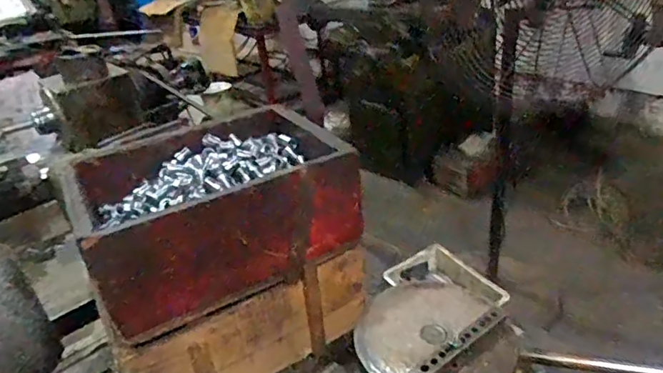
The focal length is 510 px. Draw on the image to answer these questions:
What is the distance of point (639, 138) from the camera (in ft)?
8.326

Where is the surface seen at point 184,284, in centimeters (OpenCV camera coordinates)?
(-17.7, 11.8, 61.2)

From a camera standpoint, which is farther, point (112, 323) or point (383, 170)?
point (383, 170)

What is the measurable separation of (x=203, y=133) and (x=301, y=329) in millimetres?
332

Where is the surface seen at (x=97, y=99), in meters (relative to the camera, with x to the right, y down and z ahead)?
(-0.569, -0.211, 1.233)

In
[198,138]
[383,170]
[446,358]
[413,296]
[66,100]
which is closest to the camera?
[446,358]

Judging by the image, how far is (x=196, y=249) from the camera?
0.602 m

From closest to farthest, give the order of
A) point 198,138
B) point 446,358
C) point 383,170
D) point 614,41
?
point 446,358 → point 198,138 → point 614,41 → point 383,170

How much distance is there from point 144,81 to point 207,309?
85.6 centimetres

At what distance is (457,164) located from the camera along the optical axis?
7.983 ft

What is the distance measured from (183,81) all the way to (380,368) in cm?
111.4

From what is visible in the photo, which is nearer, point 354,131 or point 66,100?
point 66,100

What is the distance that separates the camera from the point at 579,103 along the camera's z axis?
2.620 metres

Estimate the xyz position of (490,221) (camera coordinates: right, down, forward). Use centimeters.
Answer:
(69.0, 15.0, 220.1)

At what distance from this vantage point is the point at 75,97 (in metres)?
1.204

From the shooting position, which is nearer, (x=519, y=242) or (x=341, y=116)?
(x=519, y=242)

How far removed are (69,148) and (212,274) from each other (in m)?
0.839

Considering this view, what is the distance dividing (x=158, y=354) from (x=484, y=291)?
0.522 m

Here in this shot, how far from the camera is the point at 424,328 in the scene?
24.24 inches

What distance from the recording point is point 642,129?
2.515 meters

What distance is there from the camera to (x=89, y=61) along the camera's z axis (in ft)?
4.070

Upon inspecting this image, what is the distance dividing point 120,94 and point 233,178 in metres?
0.719

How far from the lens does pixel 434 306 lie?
64.4 centimetres
